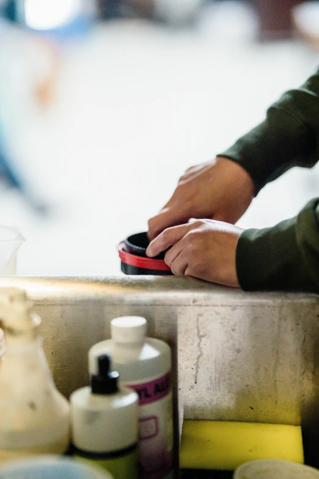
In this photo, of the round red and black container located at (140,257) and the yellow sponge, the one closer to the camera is the yellow sponge.
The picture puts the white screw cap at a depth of 65.8 centimeters.
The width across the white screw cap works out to 3.1 centimeters.
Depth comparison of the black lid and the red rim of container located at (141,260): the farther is the red rim of container.
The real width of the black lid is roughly 2.1 centimeters.
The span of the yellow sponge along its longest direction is 11.4 centimeters.
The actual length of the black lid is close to 3.1 centimeters.
